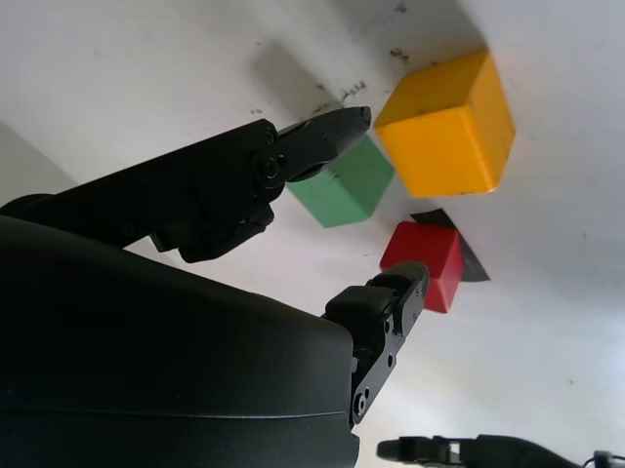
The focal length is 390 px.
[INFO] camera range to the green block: 9 inches
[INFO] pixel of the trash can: not in frame
